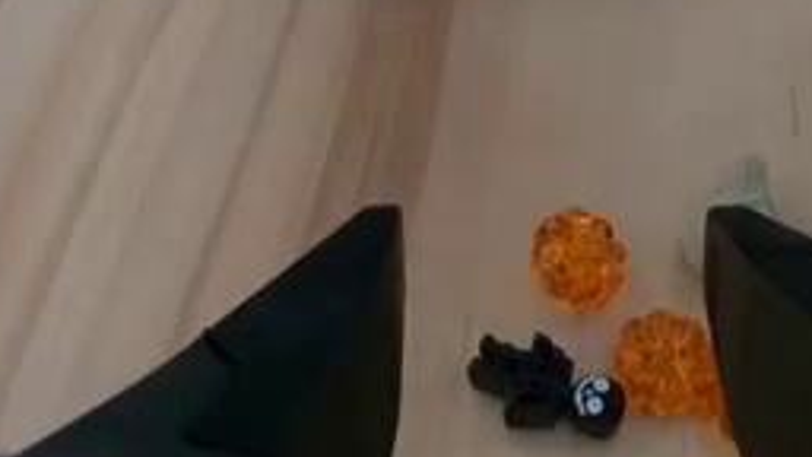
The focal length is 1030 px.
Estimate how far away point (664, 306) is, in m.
0.24
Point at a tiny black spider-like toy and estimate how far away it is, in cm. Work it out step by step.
Pixel: (524, 376)
Opposite edges: (466, 373), (624, 392)
Apparent span = √((624 − 466)² + (392 − 373)²) = 159 px
Actual span ≈ 3.5 cm
Depth = focal length × actual span ÷ apparent span = 1030 × 3.5 ÷ 159 = 22.7 cm
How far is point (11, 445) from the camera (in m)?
0.23
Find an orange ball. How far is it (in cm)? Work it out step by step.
Pixel: (582, 252)
Opposite edges: (573, 309), (584, 214)
Apparent span = √((584 − 573)² + (309 − 214)²) = 96 px
Actual span ≈ 2.3 cm
Depth = focal length × actual span ÷ apparent span = 1030 × 2.3 ÷ 96 = 24.7 cm
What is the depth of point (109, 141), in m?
0.28
